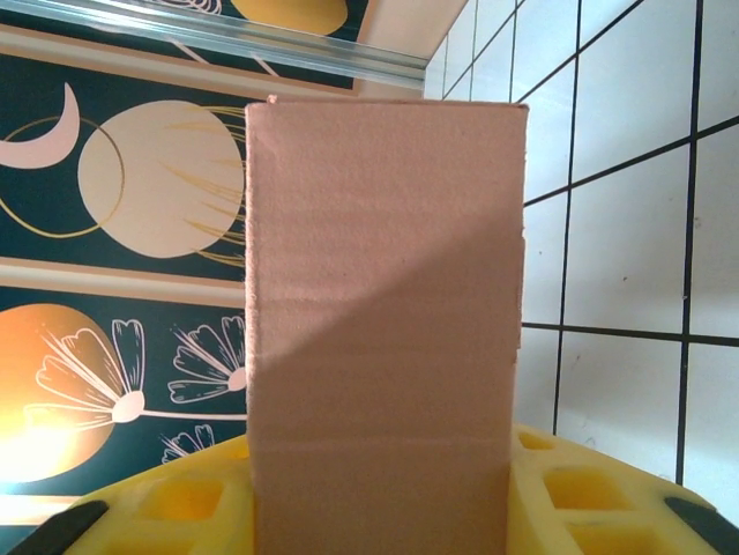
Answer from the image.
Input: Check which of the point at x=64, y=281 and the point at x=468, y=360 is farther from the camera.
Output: point at x=64, y=281
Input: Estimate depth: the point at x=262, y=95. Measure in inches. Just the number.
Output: 30
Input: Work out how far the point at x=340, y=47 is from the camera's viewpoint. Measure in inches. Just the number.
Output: 30
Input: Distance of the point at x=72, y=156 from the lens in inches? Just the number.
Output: 28
